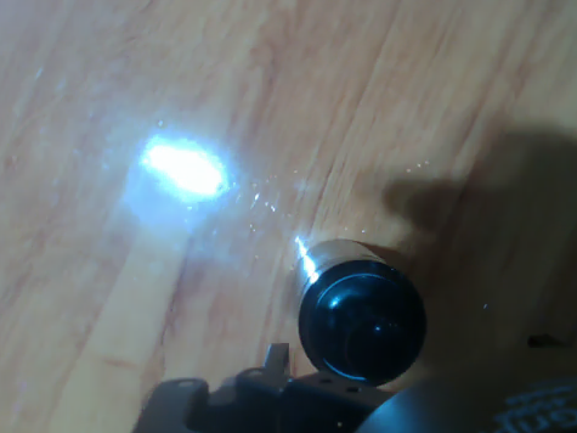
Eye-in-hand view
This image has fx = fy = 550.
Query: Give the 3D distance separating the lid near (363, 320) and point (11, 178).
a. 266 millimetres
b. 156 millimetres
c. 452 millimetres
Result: a
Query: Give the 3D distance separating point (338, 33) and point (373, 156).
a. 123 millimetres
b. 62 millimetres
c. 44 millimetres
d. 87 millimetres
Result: d
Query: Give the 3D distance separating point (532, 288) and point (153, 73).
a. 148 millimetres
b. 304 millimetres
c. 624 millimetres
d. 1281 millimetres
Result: b
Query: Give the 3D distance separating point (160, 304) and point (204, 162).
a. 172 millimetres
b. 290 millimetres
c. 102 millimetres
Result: c
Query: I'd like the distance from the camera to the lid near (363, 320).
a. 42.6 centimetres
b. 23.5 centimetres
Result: b
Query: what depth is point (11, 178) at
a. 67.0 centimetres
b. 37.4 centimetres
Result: b
